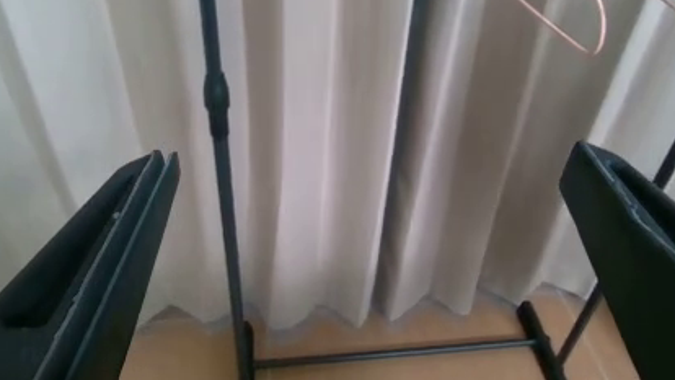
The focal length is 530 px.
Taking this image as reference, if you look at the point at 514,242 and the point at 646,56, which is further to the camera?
the point at 514,242

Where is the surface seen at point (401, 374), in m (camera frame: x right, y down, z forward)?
(0.155, 0.448, 1.307)

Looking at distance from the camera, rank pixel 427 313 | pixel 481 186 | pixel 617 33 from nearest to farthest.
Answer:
1. pixel 617 33
2. pixel 481 186
3. pixel 427 313

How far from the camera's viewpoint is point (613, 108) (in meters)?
1.05

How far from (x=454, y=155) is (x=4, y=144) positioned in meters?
0.86

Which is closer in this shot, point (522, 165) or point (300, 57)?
point (300, 57)

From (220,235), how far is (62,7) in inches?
21.73

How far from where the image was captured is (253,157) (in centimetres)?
104.1

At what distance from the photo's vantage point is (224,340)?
4.445 feet

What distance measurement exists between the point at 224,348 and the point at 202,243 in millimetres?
328

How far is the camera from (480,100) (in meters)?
1.03

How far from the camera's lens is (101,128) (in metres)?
0.94

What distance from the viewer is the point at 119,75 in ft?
2.95

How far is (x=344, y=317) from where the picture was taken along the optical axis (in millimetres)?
1390

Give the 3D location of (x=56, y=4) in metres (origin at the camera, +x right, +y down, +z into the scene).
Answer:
(-0.421, -0.279, 0.787)

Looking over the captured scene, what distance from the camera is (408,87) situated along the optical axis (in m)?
0.97

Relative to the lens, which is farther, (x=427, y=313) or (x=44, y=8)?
(x=427, y=313)

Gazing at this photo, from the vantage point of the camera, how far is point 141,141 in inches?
39.07

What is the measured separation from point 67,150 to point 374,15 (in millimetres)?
586

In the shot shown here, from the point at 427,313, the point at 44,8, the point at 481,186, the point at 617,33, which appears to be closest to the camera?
the point at 44,8

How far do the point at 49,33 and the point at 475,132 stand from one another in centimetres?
77.5

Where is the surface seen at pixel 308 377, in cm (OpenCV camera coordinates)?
(-7.0, 45.1, 129.0)

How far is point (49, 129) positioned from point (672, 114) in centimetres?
119.1
